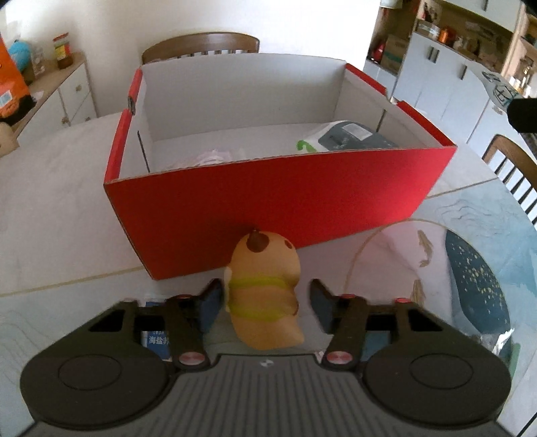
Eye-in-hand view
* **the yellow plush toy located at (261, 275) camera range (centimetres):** 13.3
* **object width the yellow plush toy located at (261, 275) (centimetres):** 3.8
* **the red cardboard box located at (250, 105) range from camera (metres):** 0.305
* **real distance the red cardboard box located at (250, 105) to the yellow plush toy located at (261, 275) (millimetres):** 252
